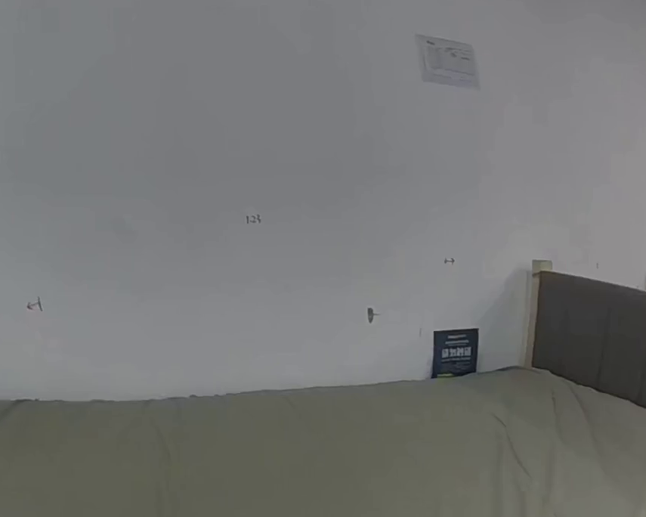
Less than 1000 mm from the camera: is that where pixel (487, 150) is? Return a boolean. false
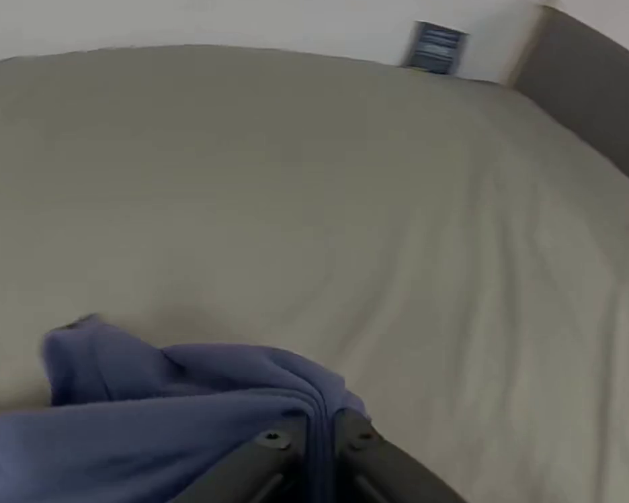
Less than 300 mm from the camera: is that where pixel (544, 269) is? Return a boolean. false
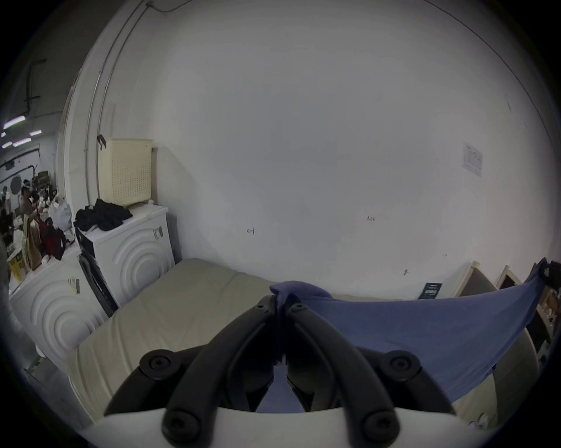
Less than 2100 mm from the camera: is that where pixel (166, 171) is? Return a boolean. true
